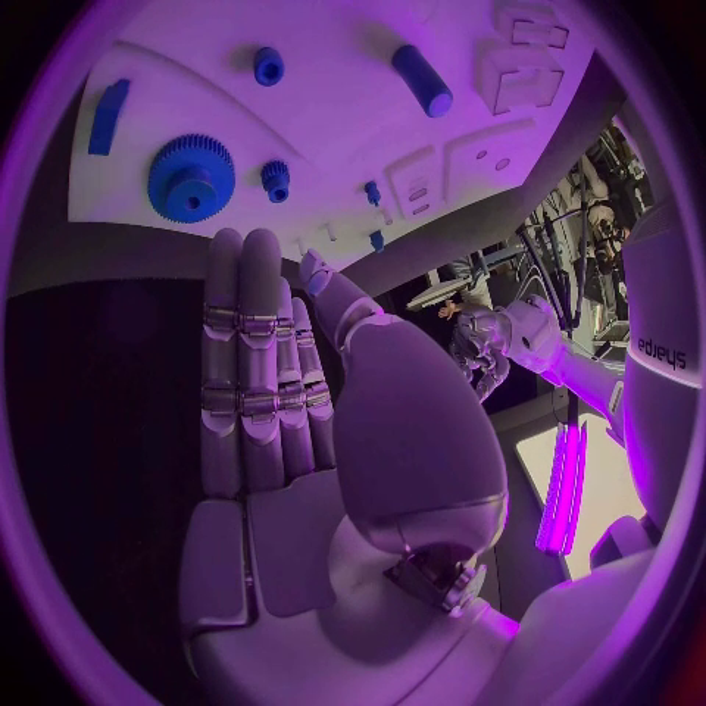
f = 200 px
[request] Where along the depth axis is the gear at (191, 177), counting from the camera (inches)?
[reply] approximately 3.1 inches
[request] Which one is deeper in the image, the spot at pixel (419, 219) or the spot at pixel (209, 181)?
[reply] the spot at pixel (419, 219)
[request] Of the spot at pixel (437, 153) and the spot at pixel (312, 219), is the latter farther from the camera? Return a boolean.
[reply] true
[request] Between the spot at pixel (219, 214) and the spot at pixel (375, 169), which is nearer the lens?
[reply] the spot at pixel (219, 214)
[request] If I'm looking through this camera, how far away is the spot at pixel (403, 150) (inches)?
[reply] approximately 5.6 inches
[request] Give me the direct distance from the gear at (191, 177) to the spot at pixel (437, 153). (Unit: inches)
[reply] approximately 8.4 inches
